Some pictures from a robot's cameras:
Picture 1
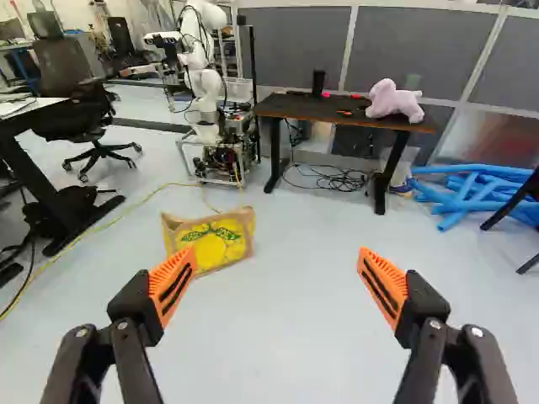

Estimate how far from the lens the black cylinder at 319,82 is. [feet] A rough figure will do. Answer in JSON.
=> {"estimate_ft": 5}
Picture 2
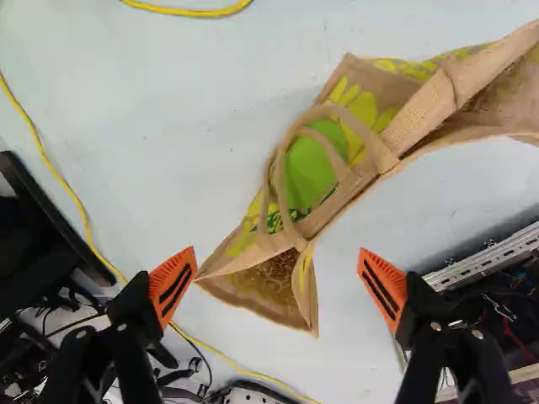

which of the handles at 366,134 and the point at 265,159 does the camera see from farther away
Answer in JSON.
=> {"estimate": "point at 265,159"}
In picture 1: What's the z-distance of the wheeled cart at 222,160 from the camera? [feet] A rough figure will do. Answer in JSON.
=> {"estimate_ft": 5}
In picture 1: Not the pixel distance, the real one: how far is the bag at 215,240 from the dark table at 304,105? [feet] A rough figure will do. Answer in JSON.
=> {"estimate_ft": 3}
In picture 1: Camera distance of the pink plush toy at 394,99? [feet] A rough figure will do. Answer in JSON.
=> {"estimate_ft": 4}
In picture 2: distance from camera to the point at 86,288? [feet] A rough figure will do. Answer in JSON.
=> {"estimate_ft": 3}
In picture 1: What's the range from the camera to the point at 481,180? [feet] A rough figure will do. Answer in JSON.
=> {"estimate_ft": 5}
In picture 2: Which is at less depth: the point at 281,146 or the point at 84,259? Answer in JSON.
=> {"estimate": "point at 281,146"}
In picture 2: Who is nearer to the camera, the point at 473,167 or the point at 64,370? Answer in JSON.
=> {"estimate": "point at 64,370"}
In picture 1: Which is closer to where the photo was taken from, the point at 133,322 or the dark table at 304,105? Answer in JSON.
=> {"estimate": "point at 133,322"}
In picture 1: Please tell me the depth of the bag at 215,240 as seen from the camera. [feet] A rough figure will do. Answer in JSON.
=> {"estimate_ft": 3}
